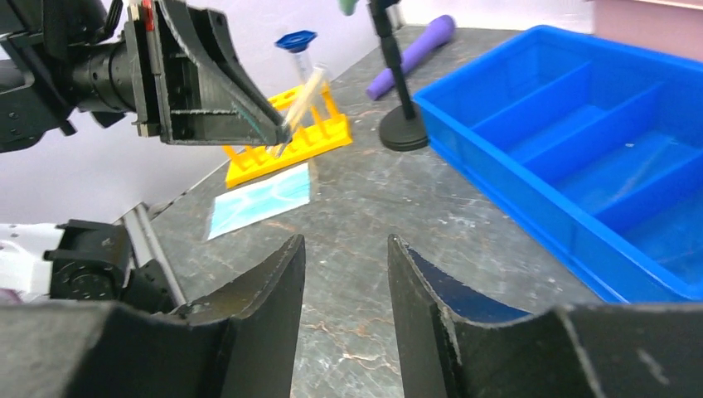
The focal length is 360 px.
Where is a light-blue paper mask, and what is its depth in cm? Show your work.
Pixel: (279, 194)
Opposite edges: (211, 218), (310, 182)
Span in the image = sqrt((310 - 211)**2 + (218 - 182)**2) = 105 px
Physical span ~ 17.7 cm
Distance from the camera = focal length * physical span / span in the image = 360 * 17.7 / 105 = 60.7 cm
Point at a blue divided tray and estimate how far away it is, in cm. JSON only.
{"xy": [564, 119], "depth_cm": 44.2}
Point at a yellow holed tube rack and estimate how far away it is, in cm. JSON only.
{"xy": [326, 136], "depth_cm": 59.1}
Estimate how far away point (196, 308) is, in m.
0.074
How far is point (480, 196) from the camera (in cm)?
41.7
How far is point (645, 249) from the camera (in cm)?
30.6
